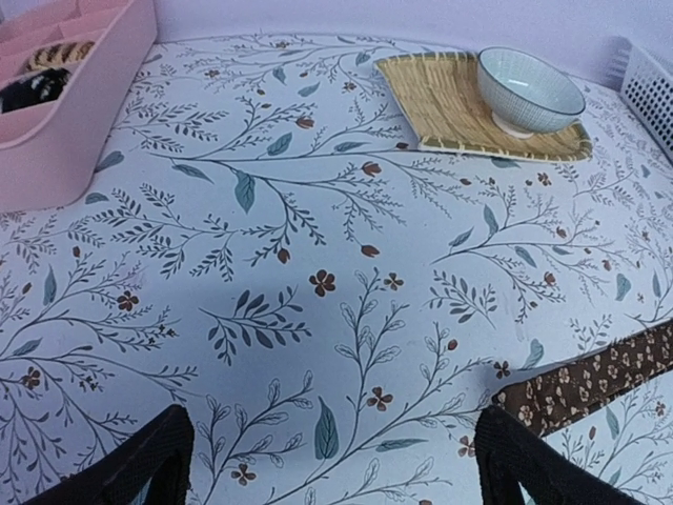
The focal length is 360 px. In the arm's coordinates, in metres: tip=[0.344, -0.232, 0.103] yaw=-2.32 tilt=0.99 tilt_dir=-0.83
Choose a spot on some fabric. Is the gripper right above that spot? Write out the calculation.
Fabric: at (559, 397)
Spot straight below the gripper: (313, 435)
Gap right in the image ≈ 0.157 m
Gap up in the image ≈ 0.009 m
Image right, in the arm's axes = (cos(yaw), sin(yaw)) = (cos(-2.32), sin(-2.32)) = (-0.681, -0.732)
Image up, in the arm's axes = (-sin(yaw), cos(yaw)) = (0.732, -0.681)
Move = gap right * image right + gap up * image up = 0.157 * (-0.681, -0.732) + 0.009 * (0.732, -0.681) = (-0.100, -0.121) m
Goal = tip + move = (0.344, -0.232) + (-0.100, -0.121) = (0.244, -0.353) m
Distance to move = sqrt((-0.100)^2 + (-0.121)^2) = 0.157 m
Lined up (within 0.02 m)? 0.157 >= 0.02, so no
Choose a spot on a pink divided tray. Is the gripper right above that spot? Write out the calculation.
Pink divided tray: at (53, 141)
Spot straight below the gripper: (313, 435)
Gap right in the image ≈ -0.186 m
Gap up in the image ≈ 0.151 m
Image right, in the arm's axes = (cos(yaw), sin(yaw)) = (cos(-2.32), sin(-2.32)) = (-0.681, -0.732)
Image up, in the arm's axes = (-sin(yaw), cos(yaw)) = (0.732, -0.681)
Move = gap right * image right + gap up * image up = -0.186 * (-0.681, -0.732) + 0.151 * (0.732, -0.681) = (0.237, 0.033) m
Goal = tip + move = (0.344, -0.232) + (0.237, 0.033) = (0.581, -0.199) m
Distance to move = sqrt(0.237^2 + 0.033^2) = 0.239 m
Lined up (within 0.02 m)? 0.239 >= 0.02, so no
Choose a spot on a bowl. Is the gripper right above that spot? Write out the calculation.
Bowl: at (545, 97)
Spot straight below the gripper: (313, 435)
Gap right in the image ≈ 0.225 m
Gap up in the image ≈ 0.286 m
Image right, in the arm's axes = (cos(yaw), sin(yaw)) = (cos(-2.32), sin(-2.32)) = (-0.681, -0.732)
Image up, in the arm's axes = (-sin(yaw), cos(yaw)) = (0.732, -0.681)
Move = gap right * image right + gap up * image up = 0.225 * (-0.681, -0.732) + 0.286 * (0.732, -0.681) = (0.056, -0.359) m
Goal = tip + move = (0.344, -0.232) + (0.056, -0.359) = (0.400, -0.591) m
Distance to move = sqrt(0.056^2 + (-0.359)^2) = 0.363 m
Lined up (within 0.02 m)? 0.363 >= 0.02, so no
